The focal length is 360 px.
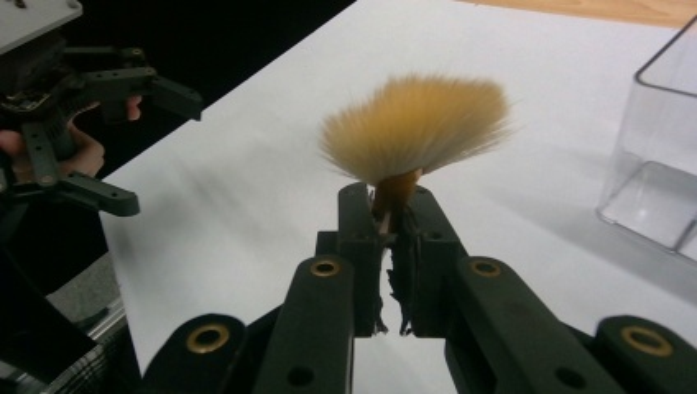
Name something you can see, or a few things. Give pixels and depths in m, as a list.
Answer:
- brush (411, 125): 0.082 m

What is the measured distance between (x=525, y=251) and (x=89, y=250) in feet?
5.267

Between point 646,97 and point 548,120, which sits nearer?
point 646,97

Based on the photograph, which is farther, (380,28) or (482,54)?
(380,28)

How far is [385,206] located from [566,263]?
175 millimetres

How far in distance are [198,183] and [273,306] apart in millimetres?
192

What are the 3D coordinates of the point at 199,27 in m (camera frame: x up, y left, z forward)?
(0.416, 0.362, 0.869)

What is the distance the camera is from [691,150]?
0.150 meters

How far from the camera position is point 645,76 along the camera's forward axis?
0.152m

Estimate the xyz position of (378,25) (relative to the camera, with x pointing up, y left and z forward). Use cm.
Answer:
(22.9, -4.2, 47.6)

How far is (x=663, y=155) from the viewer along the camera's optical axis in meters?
0.161

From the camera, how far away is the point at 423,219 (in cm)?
8.6

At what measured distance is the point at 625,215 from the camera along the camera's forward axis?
210mm

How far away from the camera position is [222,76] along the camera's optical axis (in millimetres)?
960

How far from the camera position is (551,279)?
21.0 cm

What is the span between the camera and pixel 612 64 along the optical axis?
296mm

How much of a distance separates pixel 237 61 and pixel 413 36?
676 mm

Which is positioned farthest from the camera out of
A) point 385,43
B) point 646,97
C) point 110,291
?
point 110,291
